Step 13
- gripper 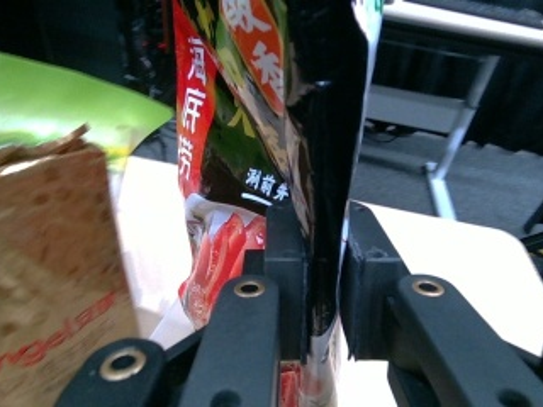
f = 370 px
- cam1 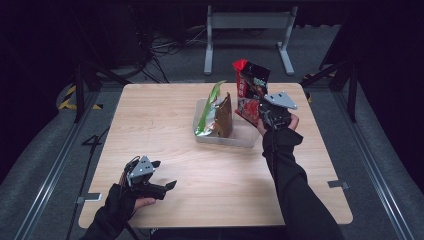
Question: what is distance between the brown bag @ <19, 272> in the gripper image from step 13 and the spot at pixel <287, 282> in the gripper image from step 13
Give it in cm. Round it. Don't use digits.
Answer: Thirteen centimetres

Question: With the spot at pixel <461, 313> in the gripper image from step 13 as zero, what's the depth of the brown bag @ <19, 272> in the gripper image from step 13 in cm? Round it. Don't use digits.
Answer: Nine centimetres

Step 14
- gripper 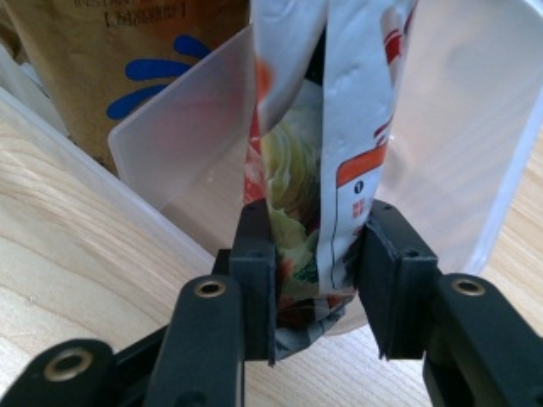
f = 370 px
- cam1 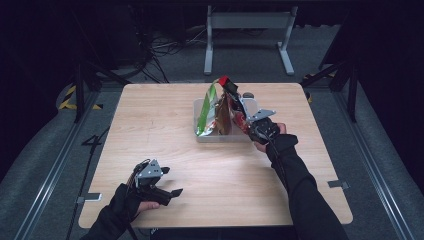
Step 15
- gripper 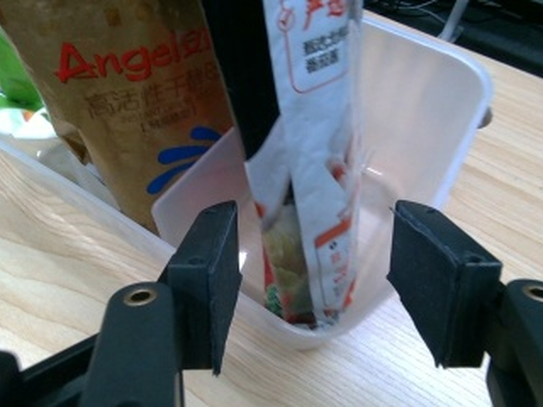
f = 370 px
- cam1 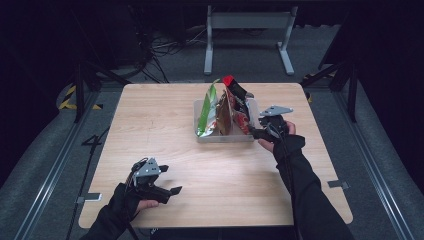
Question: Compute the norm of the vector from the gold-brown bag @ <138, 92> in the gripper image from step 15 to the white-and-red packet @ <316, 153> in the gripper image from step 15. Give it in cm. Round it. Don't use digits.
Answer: Eight centimetres

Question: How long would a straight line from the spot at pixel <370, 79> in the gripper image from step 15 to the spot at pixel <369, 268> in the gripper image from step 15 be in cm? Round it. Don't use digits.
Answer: Ten centimetres

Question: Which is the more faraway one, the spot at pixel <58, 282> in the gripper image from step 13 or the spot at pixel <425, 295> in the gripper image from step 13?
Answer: The spot at pixel <58, 282> in the gripper image from step 13

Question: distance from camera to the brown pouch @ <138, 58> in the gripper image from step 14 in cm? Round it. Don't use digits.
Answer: Eleven centimetres

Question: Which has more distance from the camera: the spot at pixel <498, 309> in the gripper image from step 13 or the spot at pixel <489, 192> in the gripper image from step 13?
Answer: The spot at pixel <489, 192> in the gripper image from step 13

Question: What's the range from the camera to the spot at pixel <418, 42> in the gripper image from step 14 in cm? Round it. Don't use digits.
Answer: Seventeen centimetres

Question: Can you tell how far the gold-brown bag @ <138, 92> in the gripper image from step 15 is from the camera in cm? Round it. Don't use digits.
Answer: Fourteen centimetres

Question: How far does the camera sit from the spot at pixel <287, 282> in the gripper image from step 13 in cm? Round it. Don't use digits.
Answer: Eight centimetres

